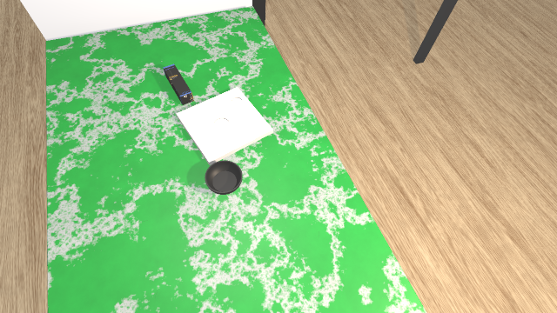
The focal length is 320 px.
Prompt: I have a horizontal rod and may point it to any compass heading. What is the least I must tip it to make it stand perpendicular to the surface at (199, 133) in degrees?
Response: 90

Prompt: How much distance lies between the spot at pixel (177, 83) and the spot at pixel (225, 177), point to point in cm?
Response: 30

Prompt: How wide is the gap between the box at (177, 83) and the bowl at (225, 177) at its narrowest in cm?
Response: 22

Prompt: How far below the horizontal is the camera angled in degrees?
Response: 57

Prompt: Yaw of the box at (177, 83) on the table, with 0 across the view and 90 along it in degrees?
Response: 59

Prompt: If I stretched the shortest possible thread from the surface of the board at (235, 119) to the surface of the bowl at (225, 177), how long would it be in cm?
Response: 2

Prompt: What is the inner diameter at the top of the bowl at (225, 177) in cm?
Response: 8

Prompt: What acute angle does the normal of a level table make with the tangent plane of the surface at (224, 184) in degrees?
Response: 90

